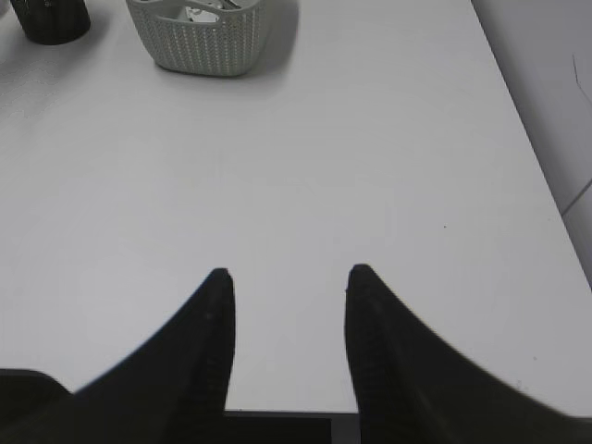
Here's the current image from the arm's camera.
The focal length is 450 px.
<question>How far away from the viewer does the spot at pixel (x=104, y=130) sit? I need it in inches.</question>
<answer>About 18.3 in.</answer>
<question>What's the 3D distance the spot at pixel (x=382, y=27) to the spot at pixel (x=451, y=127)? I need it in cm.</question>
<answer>About 19.4 cm.</answer>
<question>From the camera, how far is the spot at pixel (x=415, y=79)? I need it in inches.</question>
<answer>About 21.3 in.</answer>
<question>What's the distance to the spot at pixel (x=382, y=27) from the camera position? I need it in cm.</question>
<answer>About 60.3 cm.</answer>
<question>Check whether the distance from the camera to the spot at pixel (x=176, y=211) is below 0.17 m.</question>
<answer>No.</answer>
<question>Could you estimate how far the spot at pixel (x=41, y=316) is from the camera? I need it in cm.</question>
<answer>About 34.5 cm.</answer>
